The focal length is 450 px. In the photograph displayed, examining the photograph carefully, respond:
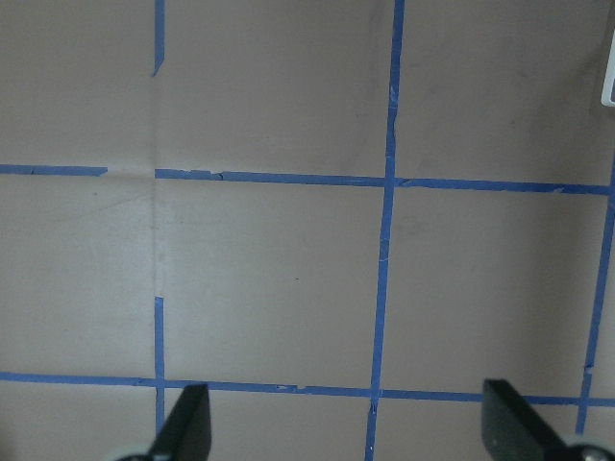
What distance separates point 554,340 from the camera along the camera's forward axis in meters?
0.495

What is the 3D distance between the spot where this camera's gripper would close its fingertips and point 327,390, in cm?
37.0

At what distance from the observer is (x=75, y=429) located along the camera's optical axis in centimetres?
52.2

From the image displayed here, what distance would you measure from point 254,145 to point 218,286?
0.159m

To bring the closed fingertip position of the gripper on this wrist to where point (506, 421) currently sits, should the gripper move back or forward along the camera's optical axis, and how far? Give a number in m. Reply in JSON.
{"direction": "back", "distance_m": 0.034}

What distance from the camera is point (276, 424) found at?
1.692 feet

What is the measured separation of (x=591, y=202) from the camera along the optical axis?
47.3cm

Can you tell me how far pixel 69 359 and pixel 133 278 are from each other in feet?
0.409

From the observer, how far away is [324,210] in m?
0.479

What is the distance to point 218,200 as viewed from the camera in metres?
0.479

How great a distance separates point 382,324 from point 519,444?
38.1 centimetres

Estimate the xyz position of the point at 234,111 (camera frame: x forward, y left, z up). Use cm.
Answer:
(46.5, 7.8, 12.4)

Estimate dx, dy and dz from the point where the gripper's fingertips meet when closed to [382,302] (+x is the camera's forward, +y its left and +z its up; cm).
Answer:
(33.2, -6.9, -2.1)

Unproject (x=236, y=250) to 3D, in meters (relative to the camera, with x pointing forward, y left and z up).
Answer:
(0.487, 0.079, -0.021)

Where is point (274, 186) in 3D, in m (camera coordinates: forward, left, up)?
(0.476, 0.037, 0.047)

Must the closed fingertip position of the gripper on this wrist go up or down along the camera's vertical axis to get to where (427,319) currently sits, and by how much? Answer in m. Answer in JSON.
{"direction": "down", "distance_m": 0.041}

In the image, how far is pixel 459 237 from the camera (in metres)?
0.481

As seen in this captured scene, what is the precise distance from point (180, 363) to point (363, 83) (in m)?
0.367

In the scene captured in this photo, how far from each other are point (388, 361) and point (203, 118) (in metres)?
0.333

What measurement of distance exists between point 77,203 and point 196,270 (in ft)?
0.481

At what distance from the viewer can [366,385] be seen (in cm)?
50.7

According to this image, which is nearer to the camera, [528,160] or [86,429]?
[528,160]

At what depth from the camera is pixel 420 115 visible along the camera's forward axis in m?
0.463

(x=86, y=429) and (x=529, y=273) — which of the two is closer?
(x=529, y=273)

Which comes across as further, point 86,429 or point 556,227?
point 86,429
